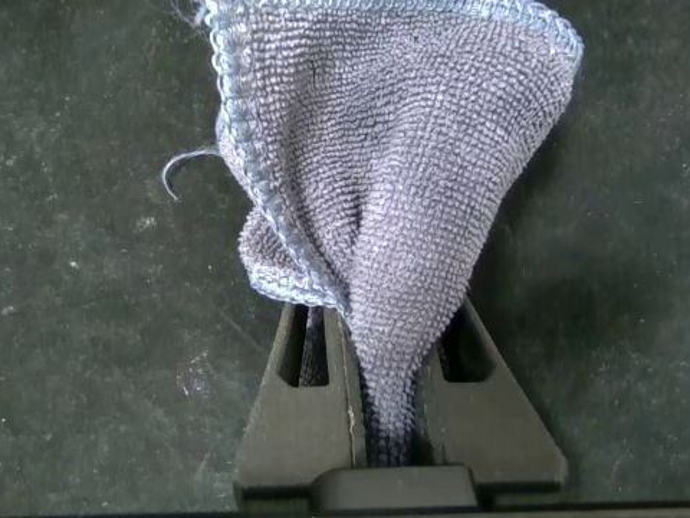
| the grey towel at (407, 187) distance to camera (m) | 0.089 |
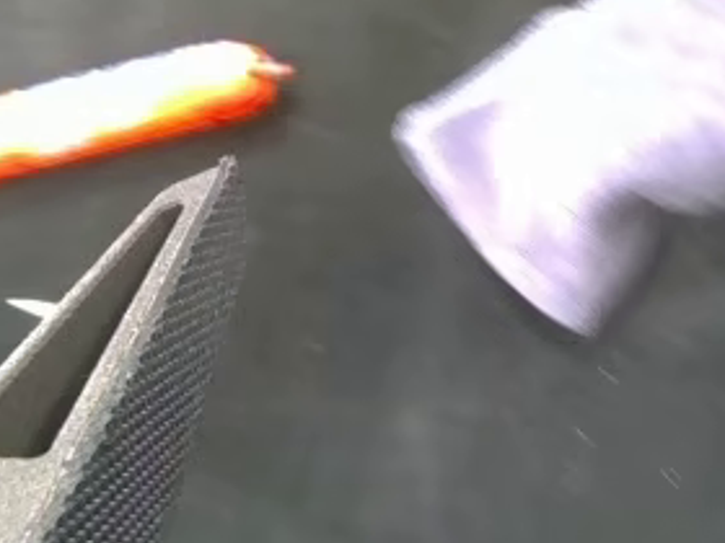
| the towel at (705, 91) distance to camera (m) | 0.241 |
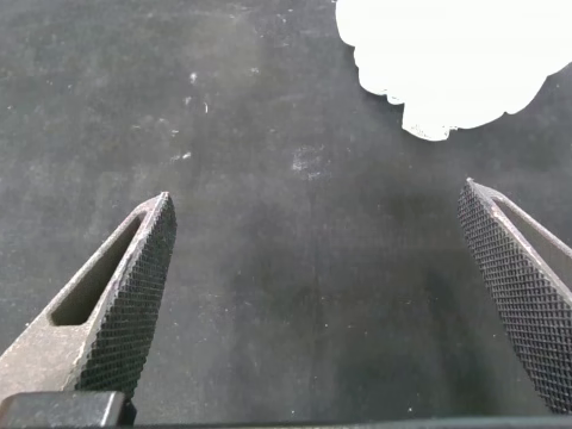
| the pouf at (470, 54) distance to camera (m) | 0.190 |
